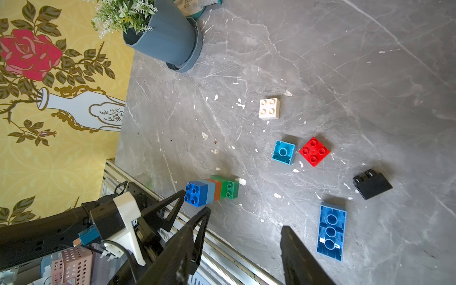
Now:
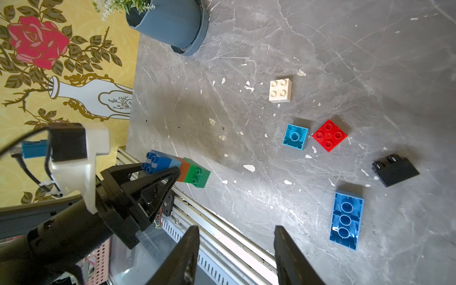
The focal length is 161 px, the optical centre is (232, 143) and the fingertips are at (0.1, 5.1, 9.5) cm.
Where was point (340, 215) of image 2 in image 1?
[326, 227]
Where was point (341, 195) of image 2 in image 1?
[326, 207]
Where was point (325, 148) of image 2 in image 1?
[311, 163]
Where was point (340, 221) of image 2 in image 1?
[326, 233]
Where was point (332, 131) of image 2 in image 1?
[317, 148]
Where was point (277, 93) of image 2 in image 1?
[266, 111]
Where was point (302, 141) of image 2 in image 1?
[290, 156]
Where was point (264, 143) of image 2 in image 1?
[255, 157]
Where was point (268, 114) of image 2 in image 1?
[258, 130]
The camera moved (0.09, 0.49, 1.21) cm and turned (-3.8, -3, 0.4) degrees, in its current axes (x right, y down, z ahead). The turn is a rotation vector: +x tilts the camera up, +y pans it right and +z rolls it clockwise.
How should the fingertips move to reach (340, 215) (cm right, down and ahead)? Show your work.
Same point in image 1: (326, 227)
Lens distortion: small
Without the rotation = (326, 227) rotated by (3.8, 3, -0.4) degrees = (335, 216)
Parallax in x = 335 - 340 = -5 px, too small to triangulate
Depth by eye ≈ 21.6 cm
Right of the camera ≈ 14.5 cm
Down from the camera ≈ 9.1 cm
From the fingertips = (right, down, depth) - fingertips = (14.5, 9.1, 21.6) - (0.1, 5.1, 9.5) = (14.4, 4.0, 12.1) cm
Would closing now pinch that exact spot? no
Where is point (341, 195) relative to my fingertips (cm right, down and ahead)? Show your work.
Same point in image 1: (326, 207)
Lens distortion: small
Without the rotation = (326, 207) rotated by (3.8, 3, -0.4) degrees = (336, 196)
Parallax in x = 336 - 341 = -5 px, too small to triangulate
Depth by eye ≈ 22.1 cm
Right of the camera ≈ 14.9 cm
Down from the camera ≈ 6.7 cm
From the fingertips = (right, down, depth) - fingertips = (14.9, 6.7, 22.1) - (0.1, 5.1, 9.5) = (14.8, 1.6, 12.6) cm
Would closing now pinch that exact spot? no
